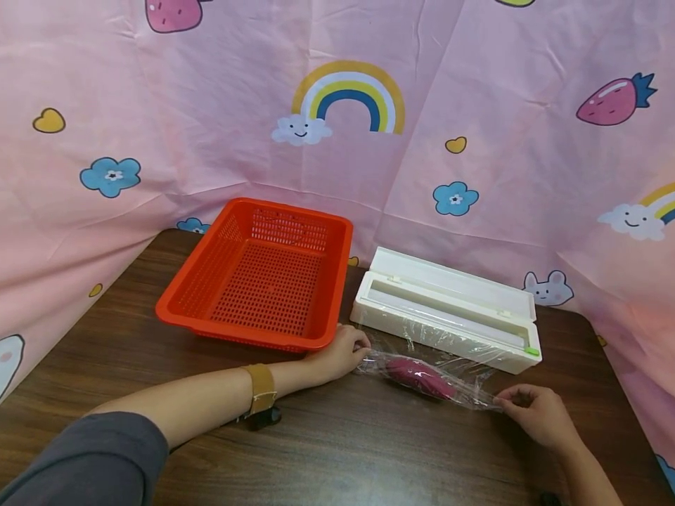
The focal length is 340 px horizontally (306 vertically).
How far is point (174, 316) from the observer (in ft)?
1.621

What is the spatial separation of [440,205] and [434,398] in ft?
1.265

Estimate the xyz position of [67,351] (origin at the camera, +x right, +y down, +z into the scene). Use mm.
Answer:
(-422, 172, 540)

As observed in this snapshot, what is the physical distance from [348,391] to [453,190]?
43.5 cm

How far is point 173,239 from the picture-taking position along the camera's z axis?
757 mm

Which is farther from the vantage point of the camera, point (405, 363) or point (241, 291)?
point (241, 291)

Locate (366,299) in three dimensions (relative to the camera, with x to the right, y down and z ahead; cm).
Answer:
(5.3, 9.3, 61.3)

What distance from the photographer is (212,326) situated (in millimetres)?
492

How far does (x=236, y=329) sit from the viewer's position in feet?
1.629

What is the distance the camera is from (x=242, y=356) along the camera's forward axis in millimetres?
588

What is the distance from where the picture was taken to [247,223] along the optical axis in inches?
29.83

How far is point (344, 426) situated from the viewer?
517 millimetres

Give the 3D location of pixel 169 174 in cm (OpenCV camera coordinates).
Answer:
(-29.0, -15.1, 59.2)

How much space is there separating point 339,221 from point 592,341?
632mm

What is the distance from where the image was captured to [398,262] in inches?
26.90

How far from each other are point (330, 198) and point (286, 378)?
0.405 meters

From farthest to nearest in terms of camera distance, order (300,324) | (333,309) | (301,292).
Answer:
(301,292)
(300,324)
(333,309)

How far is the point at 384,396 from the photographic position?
56.4 centimetres

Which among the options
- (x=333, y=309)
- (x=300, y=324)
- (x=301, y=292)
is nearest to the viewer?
(x=333, y=309)

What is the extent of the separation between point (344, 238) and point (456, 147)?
277mm

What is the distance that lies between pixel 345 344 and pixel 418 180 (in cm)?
34.7

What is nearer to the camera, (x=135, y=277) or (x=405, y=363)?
(x=405, y=363)

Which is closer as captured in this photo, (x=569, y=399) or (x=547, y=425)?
(x=547, y=425)
